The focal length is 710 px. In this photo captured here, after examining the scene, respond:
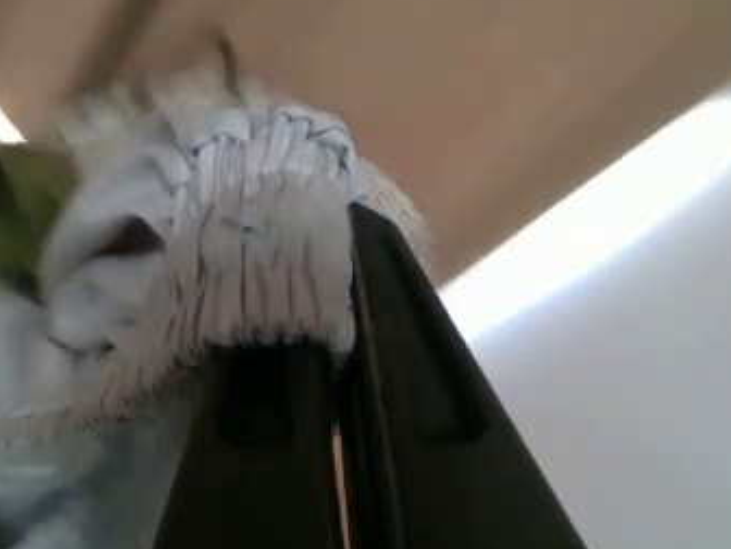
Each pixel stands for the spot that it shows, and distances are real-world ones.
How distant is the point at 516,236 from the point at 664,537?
17.89 inches

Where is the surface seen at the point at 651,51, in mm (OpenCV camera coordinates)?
(389, -309, 1034)

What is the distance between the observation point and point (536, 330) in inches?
41.32

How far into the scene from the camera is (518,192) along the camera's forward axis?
1.10 metres

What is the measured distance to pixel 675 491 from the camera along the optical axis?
0.84 metres

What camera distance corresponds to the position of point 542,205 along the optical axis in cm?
109.2

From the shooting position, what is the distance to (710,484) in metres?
0.83

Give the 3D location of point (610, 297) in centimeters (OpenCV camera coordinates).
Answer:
(31.5, 2.9, 98.5)

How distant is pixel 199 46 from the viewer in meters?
0.97

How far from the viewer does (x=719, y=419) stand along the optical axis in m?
0.85

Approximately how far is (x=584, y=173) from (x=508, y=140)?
14.5cm

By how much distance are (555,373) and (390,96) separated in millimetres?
457

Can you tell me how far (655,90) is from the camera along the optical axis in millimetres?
1005

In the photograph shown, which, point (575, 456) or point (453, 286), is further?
point (453, 286)

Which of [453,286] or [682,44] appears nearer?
[682,44]

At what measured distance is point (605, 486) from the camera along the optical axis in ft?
2.93

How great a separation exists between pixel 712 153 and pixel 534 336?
32.2 centimetres

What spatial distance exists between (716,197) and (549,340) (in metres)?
0.27

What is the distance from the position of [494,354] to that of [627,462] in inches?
10.09

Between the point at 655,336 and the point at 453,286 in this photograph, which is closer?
the point at 655,336

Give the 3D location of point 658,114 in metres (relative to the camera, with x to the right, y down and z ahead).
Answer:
(0.374, -0.208, 0.976)
